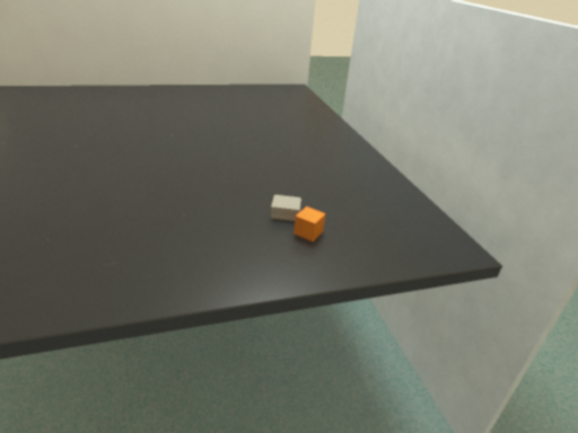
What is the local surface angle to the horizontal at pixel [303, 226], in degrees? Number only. 89
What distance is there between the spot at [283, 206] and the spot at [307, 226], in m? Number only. 0.08
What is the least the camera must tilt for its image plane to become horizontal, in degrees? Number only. 57
